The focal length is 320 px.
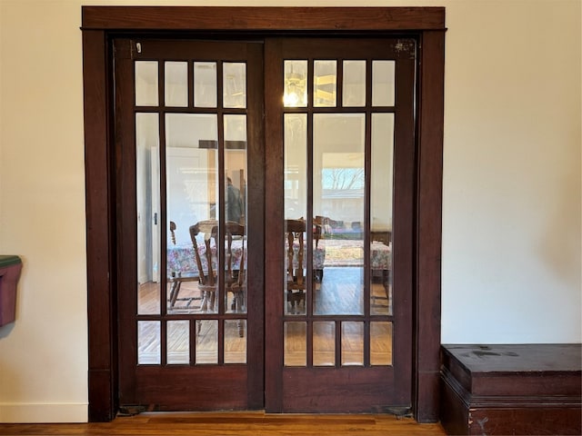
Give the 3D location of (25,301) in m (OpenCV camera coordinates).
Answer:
(-1.36, 0.43, 1.64)

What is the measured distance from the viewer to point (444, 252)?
5.42 ft

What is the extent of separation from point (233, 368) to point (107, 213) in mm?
1052

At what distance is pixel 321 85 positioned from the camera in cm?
168

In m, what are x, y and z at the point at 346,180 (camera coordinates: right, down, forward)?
(0.29, -0.20, 1.71)

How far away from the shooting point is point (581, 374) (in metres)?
1.40

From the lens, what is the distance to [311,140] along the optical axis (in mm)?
1690

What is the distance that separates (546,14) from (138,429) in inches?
115

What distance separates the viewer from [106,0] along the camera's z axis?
1585mm

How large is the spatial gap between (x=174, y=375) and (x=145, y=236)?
2.52 feet

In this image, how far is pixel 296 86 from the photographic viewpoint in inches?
66.1

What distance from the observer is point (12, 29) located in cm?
159

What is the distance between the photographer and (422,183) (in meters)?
1.63

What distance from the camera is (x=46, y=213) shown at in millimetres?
1625

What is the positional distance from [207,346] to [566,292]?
1917 mm

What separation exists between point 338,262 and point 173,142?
110 centimetres

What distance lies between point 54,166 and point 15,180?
0.20m

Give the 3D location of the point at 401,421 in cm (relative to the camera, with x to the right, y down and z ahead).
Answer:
(58, 106, 167)
